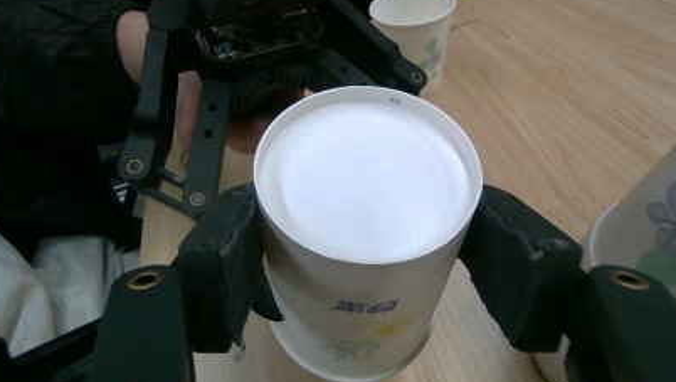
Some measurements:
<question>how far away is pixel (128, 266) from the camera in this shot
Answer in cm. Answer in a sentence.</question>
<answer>From the viewpoint of this photo, pixel (128, 266) is 32.3 cm away.</answer>
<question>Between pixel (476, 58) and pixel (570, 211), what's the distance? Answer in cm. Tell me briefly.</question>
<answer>Straight-line distance, pixel (476, 58) to pixel (570, 211): 19.9 cm.</answer>
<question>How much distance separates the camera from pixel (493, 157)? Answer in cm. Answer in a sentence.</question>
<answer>Seen from the camera, pixel (493, 157) lies at a depth of 29.6 cm.</answer>
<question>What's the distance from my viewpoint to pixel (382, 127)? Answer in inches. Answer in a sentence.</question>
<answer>The estimated depth of pixel (382, 127) from the camera is 3.8 in.</answer>
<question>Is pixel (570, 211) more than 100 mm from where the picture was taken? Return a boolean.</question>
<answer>true</answer>
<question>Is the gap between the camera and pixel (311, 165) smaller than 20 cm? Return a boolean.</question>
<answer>true</answer>
